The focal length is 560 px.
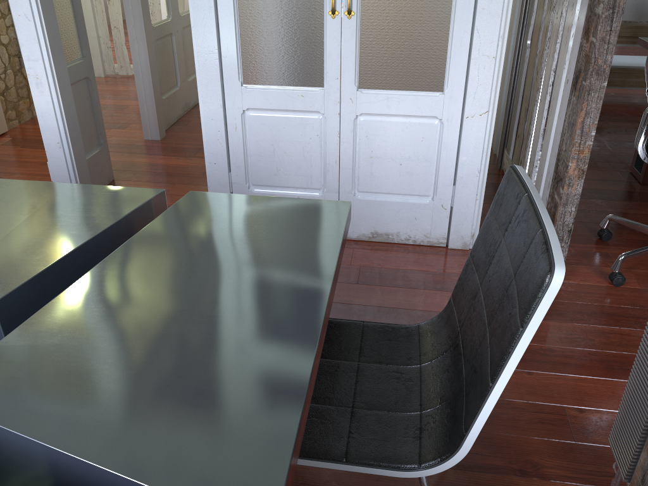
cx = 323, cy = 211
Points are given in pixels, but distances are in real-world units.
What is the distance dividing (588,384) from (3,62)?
4.18 m

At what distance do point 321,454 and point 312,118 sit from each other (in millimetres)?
1646

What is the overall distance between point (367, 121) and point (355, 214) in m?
0.45

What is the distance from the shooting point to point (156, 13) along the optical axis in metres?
5.21

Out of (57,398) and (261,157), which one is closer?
(57,398)

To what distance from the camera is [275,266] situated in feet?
4.24

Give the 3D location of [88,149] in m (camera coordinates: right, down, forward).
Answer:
(-1.29, -0.34, 3.07)

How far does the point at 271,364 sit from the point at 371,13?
1.65m

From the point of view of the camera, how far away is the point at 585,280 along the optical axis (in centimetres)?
240

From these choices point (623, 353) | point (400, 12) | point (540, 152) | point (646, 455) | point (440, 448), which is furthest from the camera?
point (540, 152)

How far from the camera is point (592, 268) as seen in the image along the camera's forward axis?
2.48 metres

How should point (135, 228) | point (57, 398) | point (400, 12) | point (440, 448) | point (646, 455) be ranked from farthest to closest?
point (400, 12)
point (135, 228)
point (646, 455)
point (440, 448)
point (57, 398)

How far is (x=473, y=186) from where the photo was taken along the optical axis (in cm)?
247

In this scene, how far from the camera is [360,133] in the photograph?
8.07ft

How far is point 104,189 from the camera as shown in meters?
1.66

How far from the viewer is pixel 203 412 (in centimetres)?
91

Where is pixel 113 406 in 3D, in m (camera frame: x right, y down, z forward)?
(-0.34, 0.32, 0.92)

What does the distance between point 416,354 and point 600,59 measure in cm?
127

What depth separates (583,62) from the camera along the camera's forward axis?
2.00 m

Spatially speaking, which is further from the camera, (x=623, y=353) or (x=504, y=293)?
(x=623, y=353)

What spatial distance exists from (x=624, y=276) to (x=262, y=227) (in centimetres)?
168

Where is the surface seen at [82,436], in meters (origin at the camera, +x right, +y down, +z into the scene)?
(-0.37, 0.35, 0.87)

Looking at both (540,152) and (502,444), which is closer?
(502,444)
